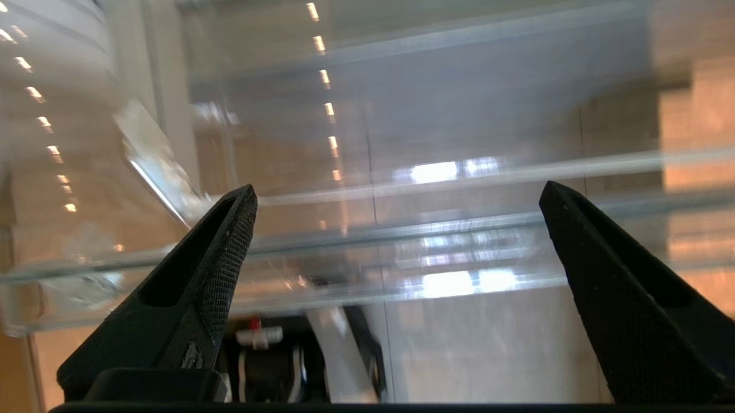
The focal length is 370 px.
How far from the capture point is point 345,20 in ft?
1.09

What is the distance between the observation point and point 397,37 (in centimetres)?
33.0

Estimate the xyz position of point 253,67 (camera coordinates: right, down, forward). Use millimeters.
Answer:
(-107, -129, 346)

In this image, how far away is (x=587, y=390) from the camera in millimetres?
1093

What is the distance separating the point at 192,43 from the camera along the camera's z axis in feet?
1.15

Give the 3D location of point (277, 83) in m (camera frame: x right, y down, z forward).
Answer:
(-0.097, -0.130, 0.396)

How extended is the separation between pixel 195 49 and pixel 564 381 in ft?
4.11

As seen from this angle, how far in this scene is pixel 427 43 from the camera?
346mm

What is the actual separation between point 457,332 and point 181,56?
102.9cm

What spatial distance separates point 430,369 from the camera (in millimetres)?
1153

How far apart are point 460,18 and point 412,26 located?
0.04m

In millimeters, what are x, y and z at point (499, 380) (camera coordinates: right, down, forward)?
(401, 531, 1128)

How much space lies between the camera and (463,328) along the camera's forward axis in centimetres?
111.7

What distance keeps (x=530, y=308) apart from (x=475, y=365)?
244mm

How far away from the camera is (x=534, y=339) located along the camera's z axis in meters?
1.10

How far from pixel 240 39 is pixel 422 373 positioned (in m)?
1.09

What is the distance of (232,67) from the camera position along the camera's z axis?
347 millimetres
